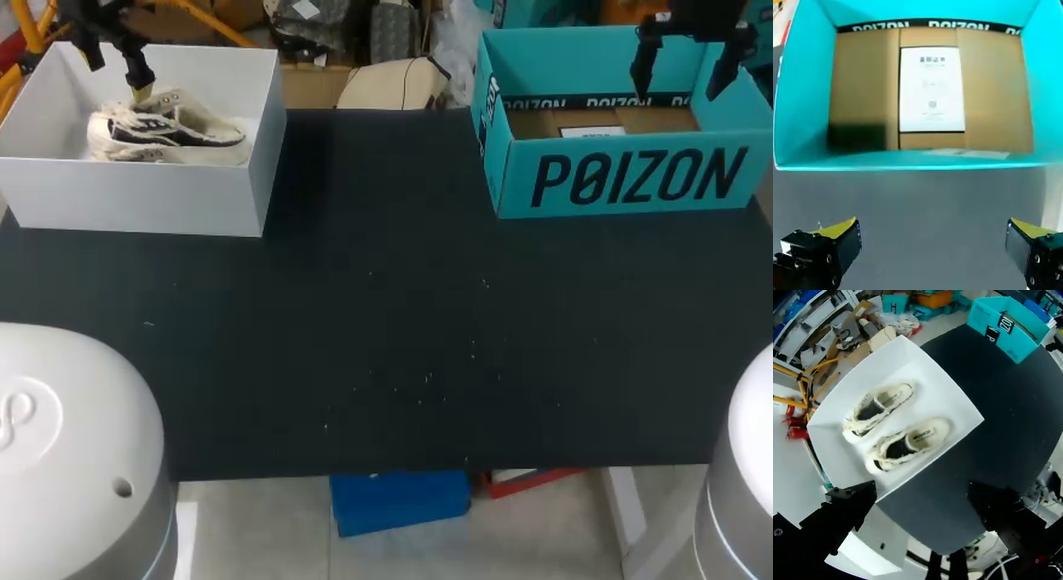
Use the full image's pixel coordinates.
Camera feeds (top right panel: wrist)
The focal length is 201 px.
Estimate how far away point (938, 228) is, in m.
0.35
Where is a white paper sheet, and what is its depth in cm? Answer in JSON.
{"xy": [931, 90], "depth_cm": 34.4}
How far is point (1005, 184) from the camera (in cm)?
35.1
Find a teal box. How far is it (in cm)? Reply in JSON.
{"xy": [793, 71], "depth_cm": 21.4}
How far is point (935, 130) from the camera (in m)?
0.34
